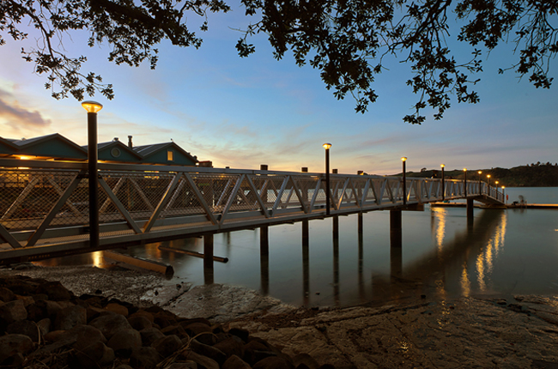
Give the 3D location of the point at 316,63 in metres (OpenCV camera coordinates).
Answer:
(0.99, -3.22, 7.42)

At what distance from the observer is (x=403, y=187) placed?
51.5 feet

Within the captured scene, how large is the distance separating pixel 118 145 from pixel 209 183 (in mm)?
18542

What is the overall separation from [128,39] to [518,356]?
1288cm

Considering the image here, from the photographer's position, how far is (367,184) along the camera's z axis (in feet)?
42.0

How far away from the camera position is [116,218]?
624 cm

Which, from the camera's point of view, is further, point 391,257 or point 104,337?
point 391,257

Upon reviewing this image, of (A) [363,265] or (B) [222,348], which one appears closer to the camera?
(B) [222,348]

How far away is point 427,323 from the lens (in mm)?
7129

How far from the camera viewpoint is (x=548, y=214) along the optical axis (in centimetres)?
3697

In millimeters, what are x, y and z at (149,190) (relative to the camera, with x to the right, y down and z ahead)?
(-2836, 141, 6148)

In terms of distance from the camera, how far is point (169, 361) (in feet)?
10.6

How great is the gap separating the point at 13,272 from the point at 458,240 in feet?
88.9

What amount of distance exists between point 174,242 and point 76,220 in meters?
15.9

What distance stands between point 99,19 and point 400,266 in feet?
52.2

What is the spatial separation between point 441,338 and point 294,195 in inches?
295

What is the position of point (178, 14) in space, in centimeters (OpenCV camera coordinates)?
(-267, -452, 743)

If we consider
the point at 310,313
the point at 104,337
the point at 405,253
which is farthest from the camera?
the point at 405,253

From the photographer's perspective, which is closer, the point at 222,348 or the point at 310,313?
the point at 222,348

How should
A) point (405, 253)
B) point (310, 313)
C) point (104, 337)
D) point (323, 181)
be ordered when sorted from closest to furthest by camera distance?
point (104, 337)
point (310, 313)
point (323, 181)
point (405, 253)

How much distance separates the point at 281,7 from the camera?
6.52 meters

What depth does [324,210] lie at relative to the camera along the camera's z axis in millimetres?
10281

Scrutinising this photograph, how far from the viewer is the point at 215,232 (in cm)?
692
